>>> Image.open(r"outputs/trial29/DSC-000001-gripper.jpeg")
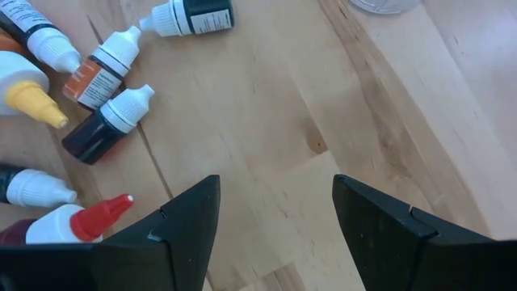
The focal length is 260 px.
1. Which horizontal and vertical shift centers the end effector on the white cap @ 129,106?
74 mm left / 28 mm up
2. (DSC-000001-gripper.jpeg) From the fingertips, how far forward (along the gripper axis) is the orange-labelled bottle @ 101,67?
36 mm
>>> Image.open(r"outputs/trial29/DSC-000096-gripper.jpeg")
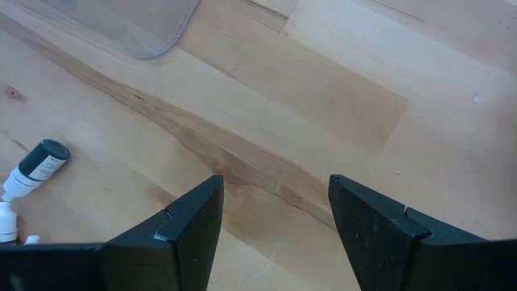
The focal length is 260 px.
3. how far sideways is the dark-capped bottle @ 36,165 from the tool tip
155 mm left
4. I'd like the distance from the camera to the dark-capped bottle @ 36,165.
170 mm
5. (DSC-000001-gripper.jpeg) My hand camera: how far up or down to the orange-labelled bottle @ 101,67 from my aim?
46 mm up
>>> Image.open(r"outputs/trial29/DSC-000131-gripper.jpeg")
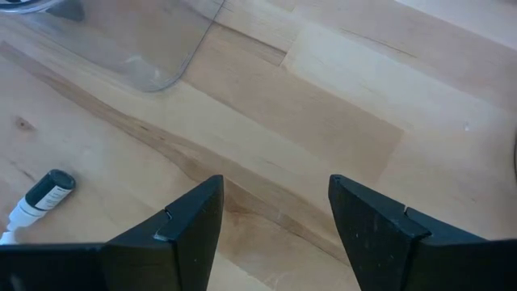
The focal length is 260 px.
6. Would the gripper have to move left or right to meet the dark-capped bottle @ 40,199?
Left
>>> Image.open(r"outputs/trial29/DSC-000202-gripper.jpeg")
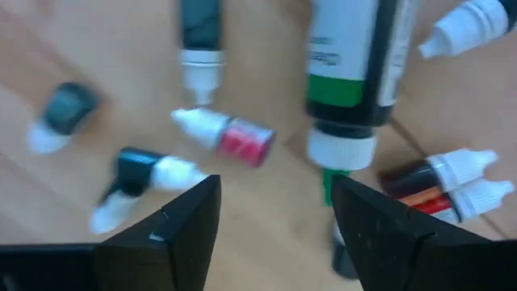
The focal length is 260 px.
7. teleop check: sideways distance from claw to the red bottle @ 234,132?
21 mm left
